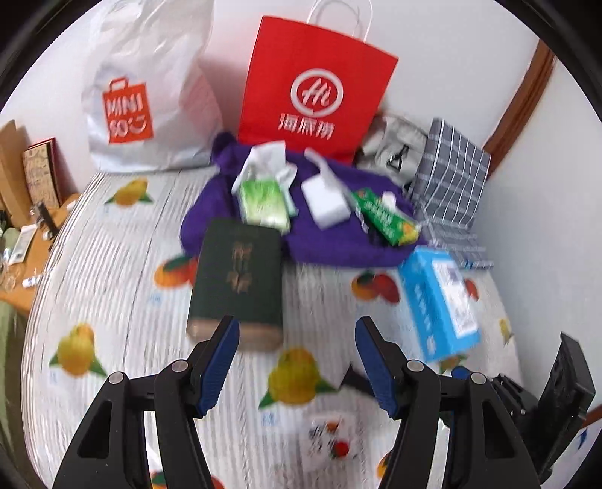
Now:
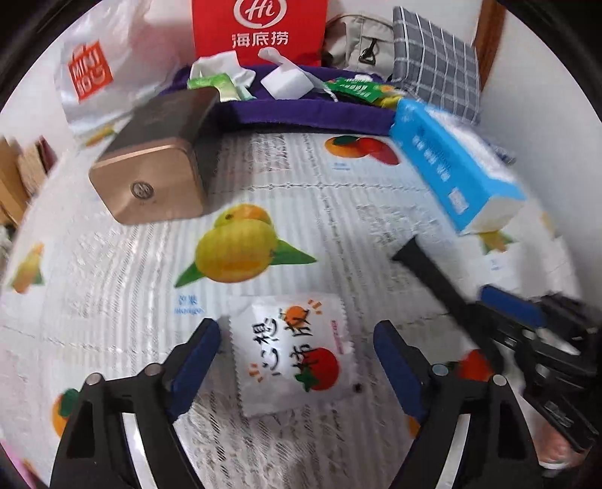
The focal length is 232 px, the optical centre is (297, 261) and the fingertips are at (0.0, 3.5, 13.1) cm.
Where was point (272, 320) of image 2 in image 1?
[319, 428]
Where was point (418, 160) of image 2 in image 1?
[413, 302]
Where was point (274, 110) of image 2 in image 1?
[320, 250]
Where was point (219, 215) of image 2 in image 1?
[280, 355]
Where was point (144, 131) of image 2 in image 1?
[233, 297]
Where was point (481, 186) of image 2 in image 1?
[448, 344]
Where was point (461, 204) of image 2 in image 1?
[432, 347]
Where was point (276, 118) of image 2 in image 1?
[320, 260]
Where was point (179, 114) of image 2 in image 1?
[263, 287]
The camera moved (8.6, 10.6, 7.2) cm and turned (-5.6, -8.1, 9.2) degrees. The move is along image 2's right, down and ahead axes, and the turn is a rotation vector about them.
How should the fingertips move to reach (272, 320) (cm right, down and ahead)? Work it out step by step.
In image 1: (319, 428)
Lens distortion: too large to triangulate
Depth ≈ 12.2 cm
Right of the camera = (x - centre x) · depth / focal length = (272 - 297) · 12.2 / 232 = -1.3 cm
Down from the camera = (y - centre y) · depth / focal length = (320 - 261) · 12.2 / 232 = 3.1 cm
Offset = (right, down, depth) - fingertips = (-1.3, 3.1, 12.2) - (0.0, 3.5, 13.1) = (-1.3, -0.4, -0.9) cm
Would closing now pinch that exact spot? yes
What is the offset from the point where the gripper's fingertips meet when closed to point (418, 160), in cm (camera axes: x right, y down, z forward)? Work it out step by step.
In image 1: (413, 302)
Lens distortion: too large to triangulate
Depth ≈ 20.2 cm
Right of the camera ≈ 12.7 cm
Down from the camera ≈ -10.6 cm
Offset = (right, down, depth) - fingertips = (12.7, -10.6, 20.2) - (0.0, 3.5, 13.1) = (12.7, -14.1, 7.1) cm
Would closing now pinch that exact spot? no
